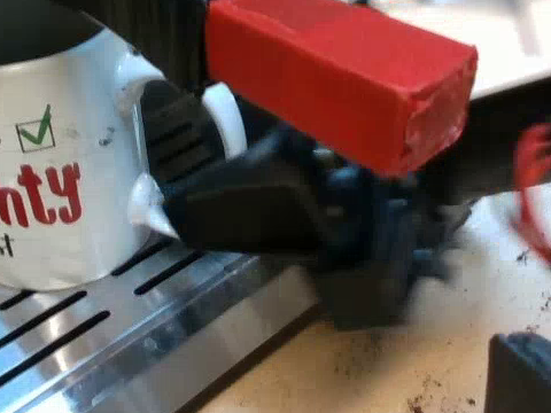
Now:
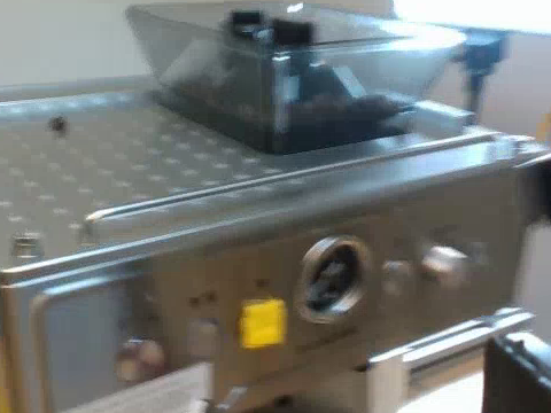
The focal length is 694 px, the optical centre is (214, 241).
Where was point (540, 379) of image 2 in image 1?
on the gripper
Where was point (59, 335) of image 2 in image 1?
out of view
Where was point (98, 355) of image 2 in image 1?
out of view
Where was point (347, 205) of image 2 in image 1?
out of view
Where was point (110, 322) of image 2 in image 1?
out of view
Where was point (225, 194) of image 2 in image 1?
out of view
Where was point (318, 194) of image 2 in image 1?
out of view
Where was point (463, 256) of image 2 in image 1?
out of view
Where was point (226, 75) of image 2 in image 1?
out of view
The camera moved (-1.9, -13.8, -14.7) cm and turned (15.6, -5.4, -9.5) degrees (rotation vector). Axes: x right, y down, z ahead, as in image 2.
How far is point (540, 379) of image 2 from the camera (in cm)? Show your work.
Match in image 1: it moves with the camera, so can't triangulate
Depth by eye: about 9.7 cm
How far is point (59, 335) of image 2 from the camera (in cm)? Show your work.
Match in image 1: out of view, so can't triangulate
Depth by eye: about 24.8 cm
